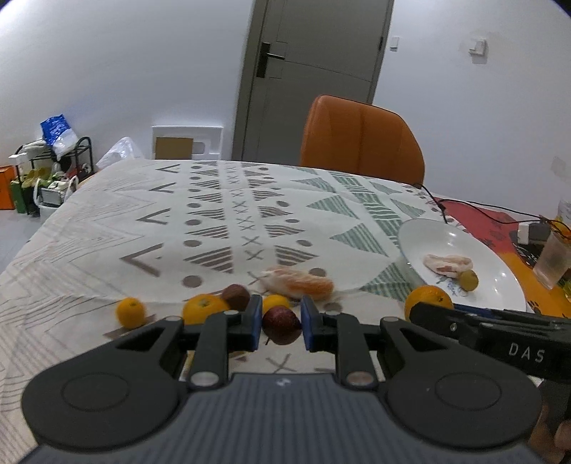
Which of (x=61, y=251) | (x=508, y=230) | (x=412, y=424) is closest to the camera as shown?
(x=412, y=424)

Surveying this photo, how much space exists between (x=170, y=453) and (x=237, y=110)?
169.9 centimetres

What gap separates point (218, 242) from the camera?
276mm

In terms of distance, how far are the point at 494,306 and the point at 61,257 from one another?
1.693ft

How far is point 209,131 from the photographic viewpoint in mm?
1515

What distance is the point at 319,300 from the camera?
9.46 inches

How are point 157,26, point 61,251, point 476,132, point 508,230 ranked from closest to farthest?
point 61,251, point 508,230, point 476,132, point 157,26

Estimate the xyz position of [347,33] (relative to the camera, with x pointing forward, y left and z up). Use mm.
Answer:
(1287, -410, 1315)

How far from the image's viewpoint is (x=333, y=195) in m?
0.44

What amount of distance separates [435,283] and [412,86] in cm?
139.0

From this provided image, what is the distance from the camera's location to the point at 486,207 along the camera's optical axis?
64.4 centimetres

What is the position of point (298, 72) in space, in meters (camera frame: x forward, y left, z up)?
(1.417, -0.094, 1.025)

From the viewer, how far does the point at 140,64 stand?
1.18m

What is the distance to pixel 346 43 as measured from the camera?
133.1cm

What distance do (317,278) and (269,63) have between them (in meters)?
1.56

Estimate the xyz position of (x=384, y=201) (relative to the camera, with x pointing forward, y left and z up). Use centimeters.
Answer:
(46.3, -18.7, 6.8)

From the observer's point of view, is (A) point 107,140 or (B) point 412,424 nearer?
(B) point 412,424

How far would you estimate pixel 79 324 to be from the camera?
6.30 inches

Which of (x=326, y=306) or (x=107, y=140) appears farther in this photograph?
(x=107, y=140)

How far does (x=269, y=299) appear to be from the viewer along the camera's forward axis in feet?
0.69

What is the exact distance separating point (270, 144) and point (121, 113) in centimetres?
101.8

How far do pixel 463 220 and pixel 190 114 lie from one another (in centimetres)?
154.2

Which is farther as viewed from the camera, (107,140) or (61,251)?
(107,140)
